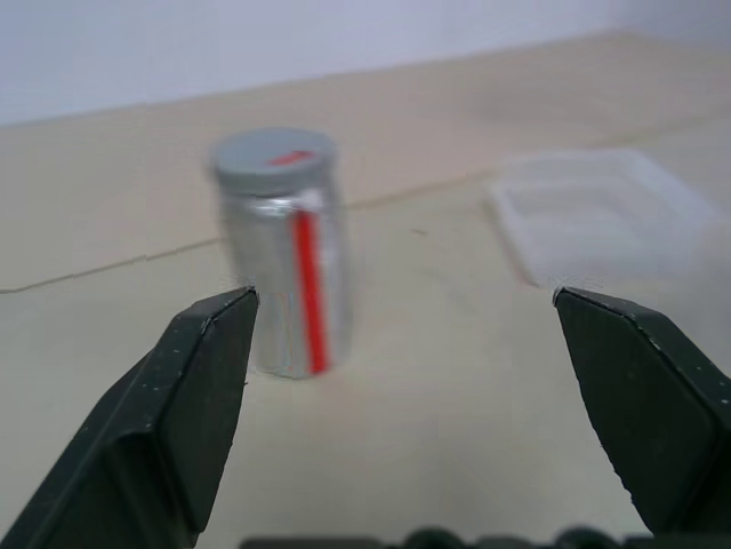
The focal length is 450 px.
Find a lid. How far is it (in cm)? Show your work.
Position in the image: (267, 160)
Edges: (214, 162), (331, 162)
Span in pixels = 331 - 214 = 117 px
Real span ≈ 4.5 cm
Depth = focal length · real span / span in pixels = 450 · 4.5 / 117 = 17.3 cm
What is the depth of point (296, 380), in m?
0.211
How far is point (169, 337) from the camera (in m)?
0.072
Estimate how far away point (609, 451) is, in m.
0.081
